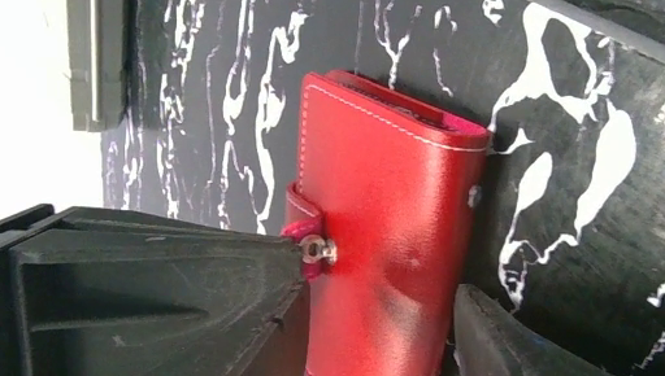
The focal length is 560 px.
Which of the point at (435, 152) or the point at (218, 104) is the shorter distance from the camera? the point at (435, 152)
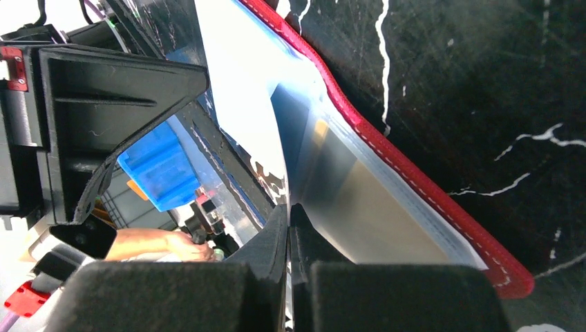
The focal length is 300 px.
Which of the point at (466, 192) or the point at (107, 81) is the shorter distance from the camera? the point at (466, 192)
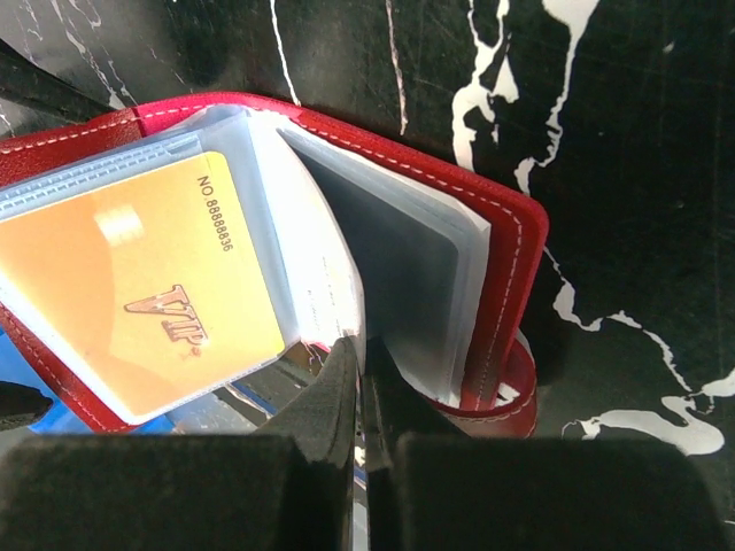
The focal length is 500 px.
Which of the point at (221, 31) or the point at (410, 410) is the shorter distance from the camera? the point at (410, 410)
